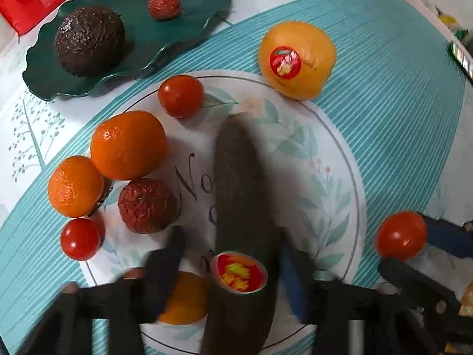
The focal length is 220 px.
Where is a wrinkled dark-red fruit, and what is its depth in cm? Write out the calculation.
Location: (147, 205)
Edges: (140, 178), (156, 232)
Span in the image = √((156 − 140)² + (232 − 178)²) = 56 px
True span ≈ 3.0 cm
Distance from the camera = focal length × true span / span in the image = 220 × 3.0 / 56 = 11.8 cm
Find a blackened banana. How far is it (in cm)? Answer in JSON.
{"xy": [241, 221], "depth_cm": 10.3}
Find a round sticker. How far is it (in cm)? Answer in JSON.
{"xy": [239, 272], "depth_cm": 9.4}
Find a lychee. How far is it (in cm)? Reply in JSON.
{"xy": [164, 5], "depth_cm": 14.4}
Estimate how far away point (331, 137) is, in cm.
14.1
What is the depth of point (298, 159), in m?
0.138
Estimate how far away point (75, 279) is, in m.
0.121
